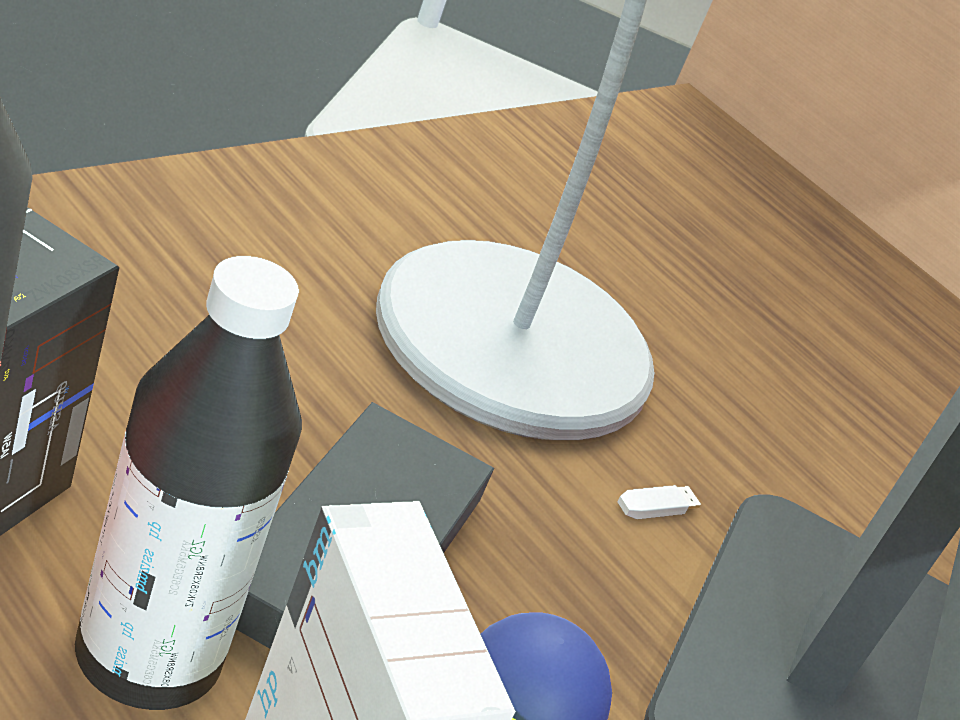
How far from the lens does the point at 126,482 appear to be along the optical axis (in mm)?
579

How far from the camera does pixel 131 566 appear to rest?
1.943 ft

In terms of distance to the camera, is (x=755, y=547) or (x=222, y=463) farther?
(x=755, y=547)

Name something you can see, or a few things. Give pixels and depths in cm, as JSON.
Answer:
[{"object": "bottle", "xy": [193, 496], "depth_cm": 56.4}]

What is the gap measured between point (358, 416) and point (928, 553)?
29.9 centimetres

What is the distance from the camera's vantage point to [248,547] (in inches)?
23.41

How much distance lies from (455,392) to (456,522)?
112mm

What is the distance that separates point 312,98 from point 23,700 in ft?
7.192

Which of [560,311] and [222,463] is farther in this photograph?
[560,311]

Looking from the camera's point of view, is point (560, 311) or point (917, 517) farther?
point (560, 311)

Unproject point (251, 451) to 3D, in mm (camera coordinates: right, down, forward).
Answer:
(-82, 33, 559)

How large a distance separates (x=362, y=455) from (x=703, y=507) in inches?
8.12

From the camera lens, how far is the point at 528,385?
33.82 inches

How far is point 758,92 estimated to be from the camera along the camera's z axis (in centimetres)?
123.2

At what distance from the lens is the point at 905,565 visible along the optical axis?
2.290ft

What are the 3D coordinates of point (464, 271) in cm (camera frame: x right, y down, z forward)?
(-0.9, -5.3, 92.6)

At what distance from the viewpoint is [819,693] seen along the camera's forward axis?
75.1cm

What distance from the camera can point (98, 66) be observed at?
258.4 cm
